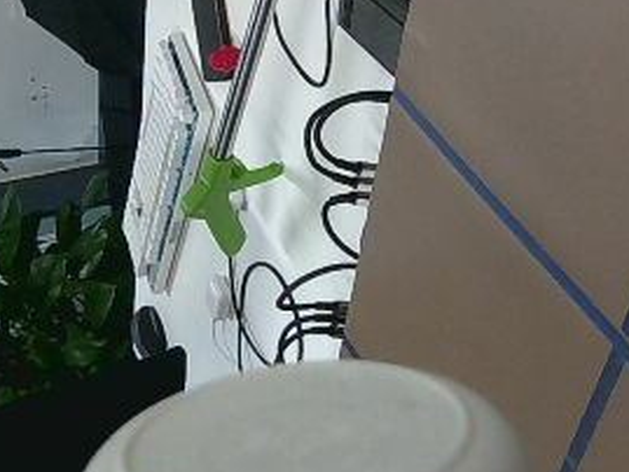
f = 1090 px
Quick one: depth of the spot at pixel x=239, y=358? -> Somewhere near 132.8 centimetres.
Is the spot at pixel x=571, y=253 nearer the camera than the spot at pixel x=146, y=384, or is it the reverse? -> Pretty sure it's the spot at pixel x=571, y=253.
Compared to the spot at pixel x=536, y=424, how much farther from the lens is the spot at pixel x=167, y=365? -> The spot at pixel x=167, y=365 is farther by 41.0 centimetres.
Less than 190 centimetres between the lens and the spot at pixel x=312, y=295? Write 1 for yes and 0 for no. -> 1
